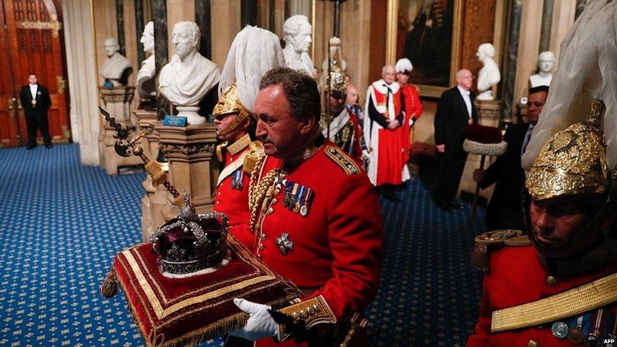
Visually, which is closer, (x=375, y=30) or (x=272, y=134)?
(x=272, y=134)

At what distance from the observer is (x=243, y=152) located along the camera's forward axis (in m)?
2.62

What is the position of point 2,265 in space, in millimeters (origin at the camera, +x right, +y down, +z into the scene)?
(-2909, 871, 5113)

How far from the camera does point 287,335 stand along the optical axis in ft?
5.10

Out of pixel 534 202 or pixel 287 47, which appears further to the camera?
pixel 287 47

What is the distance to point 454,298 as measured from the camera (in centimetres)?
444

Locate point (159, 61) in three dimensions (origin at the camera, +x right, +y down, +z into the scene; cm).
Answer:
(-149, -112, 540)

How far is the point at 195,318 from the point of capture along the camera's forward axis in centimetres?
152

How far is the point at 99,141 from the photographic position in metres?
9.40

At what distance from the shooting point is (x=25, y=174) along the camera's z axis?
363 inches

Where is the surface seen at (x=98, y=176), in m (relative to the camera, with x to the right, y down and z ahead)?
(-3.53, 0.04, 9.05)

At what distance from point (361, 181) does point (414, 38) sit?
814 centimetres

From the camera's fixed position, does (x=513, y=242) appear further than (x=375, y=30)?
No

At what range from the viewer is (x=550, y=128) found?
1595 millimetres

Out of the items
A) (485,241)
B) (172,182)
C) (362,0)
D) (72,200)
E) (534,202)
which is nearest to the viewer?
(534,202)

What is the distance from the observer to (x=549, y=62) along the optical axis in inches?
267

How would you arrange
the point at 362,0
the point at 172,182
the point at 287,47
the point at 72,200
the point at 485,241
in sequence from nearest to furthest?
1. the point at 485,241
2. the point at 172,182
3. the point at 287,47
4. the point at 72,200
5. the point at 362,0

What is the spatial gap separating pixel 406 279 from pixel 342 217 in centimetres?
323

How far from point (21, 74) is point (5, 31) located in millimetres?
963

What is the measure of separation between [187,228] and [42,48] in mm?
12334

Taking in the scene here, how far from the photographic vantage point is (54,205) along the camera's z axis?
7.26m

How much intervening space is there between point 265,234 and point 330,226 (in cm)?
33

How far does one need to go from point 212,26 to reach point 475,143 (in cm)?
282
